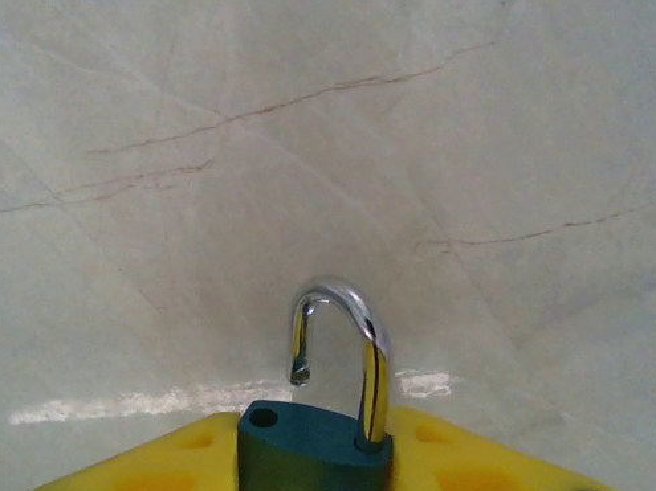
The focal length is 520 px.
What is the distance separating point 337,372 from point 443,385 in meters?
0.023

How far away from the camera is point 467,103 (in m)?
0.094

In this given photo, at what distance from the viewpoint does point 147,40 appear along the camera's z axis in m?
0.089

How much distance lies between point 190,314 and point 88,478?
4.5cm

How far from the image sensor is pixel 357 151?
0.097 m

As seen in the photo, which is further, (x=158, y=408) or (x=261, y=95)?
(x=158, y=408)

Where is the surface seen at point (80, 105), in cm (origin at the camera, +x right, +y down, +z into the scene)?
(-4.5, -2.6, 9.2)

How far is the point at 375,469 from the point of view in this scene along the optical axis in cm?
7.5

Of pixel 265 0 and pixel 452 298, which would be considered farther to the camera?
pixel 452 298

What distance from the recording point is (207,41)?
0.089 metres

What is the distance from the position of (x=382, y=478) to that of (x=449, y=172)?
5.5cm

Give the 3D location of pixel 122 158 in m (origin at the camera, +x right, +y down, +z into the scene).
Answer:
(-0.039, -0.016, 0.096)

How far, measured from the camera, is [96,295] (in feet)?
0.348

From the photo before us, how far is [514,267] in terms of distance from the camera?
105 millimetres

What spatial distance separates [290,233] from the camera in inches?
4.02

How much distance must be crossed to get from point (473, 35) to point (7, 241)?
0.097 m

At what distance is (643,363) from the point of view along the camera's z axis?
11.4 cm

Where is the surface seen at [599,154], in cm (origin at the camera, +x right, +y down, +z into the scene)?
(5.0, -1.7, 9.8)

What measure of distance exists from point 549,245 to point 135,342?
0.087 meters

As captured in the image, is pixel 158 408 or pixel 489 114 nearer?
pixel 489 114

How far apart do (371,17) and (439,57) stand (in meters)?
0.014
